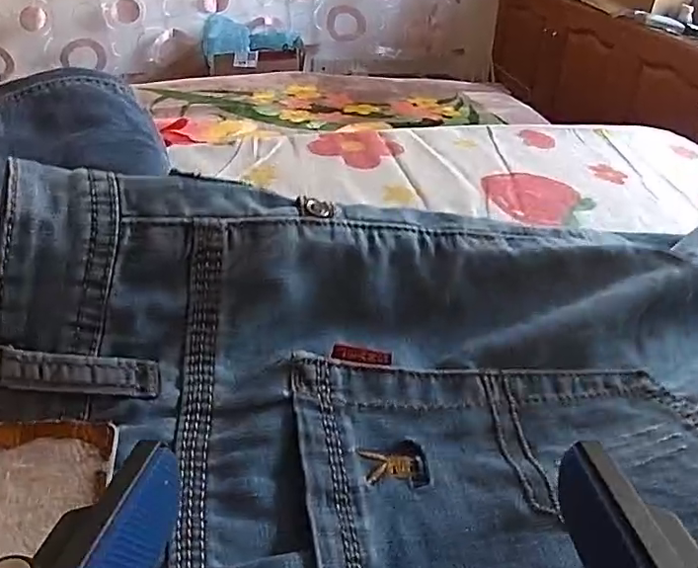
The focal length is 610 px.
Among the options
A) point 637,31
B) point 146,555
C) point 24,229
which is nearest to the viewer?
point 146,555

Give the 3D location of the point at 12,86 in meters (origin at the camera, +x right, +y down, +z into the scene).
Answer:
(-0.221, -0.130, 0.343)

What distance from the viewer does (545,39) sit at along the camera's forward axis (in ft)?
6.218

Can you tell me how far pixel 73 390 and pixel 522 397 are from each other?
0.148m

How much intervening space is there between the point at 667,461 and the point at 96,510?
179 mm

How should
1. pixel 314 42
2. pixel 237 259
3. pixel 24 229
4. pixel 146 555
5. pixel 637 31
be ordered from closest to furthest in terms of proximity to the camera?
pixel 146 555
pixel 24 229
pixel 237 259
pixel 637 31
pixel 314 42

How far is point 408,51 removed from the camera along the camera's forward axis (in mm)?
2080

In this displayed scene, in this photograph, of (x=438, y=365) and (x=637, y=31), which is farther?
(x=637, y=31)

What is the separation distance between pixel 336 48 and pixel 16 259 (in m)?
2.010

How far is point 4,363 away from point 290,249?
10.3cm

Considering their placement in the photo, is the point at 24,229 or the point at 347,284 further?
the point at 347,284

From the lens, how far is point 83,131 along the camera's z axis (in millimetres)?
327

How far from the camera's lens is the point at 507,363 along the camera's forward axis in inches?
8.36

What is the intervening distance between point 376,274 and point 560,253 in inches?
3.18

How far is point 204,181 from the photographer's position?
19.9 centimetres

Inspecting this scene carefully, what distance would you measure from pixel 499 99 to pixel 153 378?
1.436 m

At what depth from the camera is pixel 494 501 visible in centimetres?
17.5

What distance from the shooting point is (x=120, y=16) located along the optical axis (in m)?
1.734

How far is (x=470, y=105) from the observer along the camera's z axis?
138.2cm

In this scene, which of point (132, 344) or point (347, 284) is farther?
point (347, 284)

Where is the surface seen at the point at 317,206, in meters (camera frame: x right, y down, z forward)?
(-0.011, -0.027, 0.214)

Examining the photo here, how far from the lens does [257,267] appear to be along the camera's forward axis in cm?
20.2

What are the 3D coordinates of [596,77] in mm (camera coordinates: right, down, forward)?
(762, -643, 1708)
